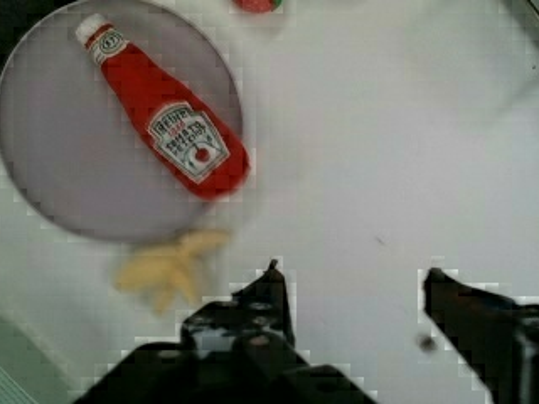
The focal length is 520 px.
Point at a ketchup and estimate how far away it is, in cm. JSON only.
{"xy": [170, 127], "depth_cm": 46.0}
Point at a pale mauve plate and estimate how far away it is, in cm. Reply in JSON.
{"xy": [69, 159], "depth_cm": 51.8}
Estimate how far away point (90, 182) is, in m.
0.52
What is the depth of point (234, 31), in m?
0.54
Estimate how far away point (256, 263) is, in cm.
52.7
